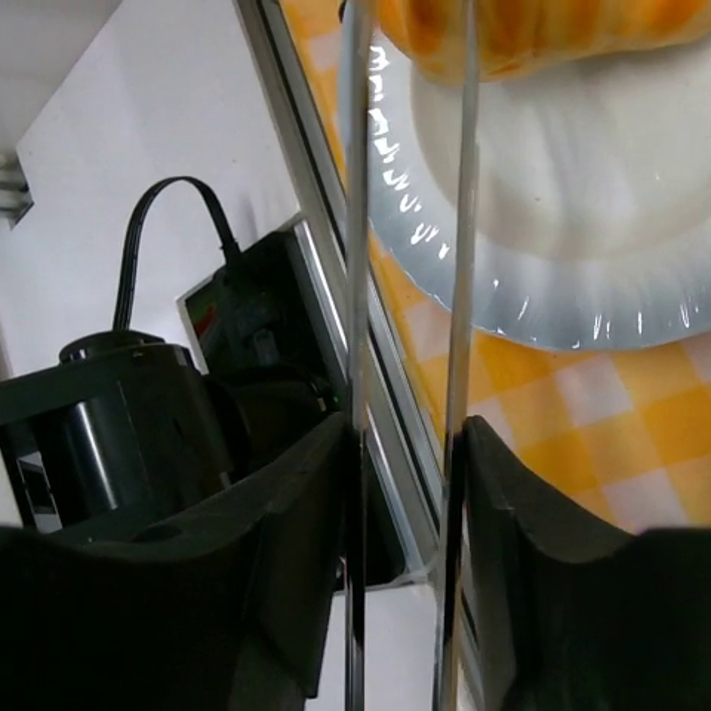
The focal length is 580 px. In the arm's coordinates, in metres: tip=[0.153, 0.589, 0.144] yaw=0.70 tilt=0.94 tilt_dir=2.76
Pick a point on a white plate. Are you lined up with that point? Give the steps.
White plate: at (653, 178)
Spot straight below the gripper: (557, 382)
Error right in the picture ≈ 0.038 m
Error up in the picture ≈ 0.075 m
Picture right, in the arm's axes = (cos(yaw), sin(yaw)) = (cos(0.70), sin(0.70)) = (0.765, 0.644)
Picture up, in the arm's axes = (-sin(yaw), cos(yaw)) = (-0.644, 0.765)
Move = error right · picture right + error up · picture up = 0.038 · (0.765, 0.644) + 0.075 · (-0.644, 0.765) = (-0.019, 0.082) m
Goal = tip + move = (0.153, 0.589) + (-0.019, 0.082) = (0.134, 0.671) m
Distance to move = √((-0.019)² + 0.082²) = 0.084 m
Lined up (within 0.02 m)? 0.084 ≥ 0.02, so no
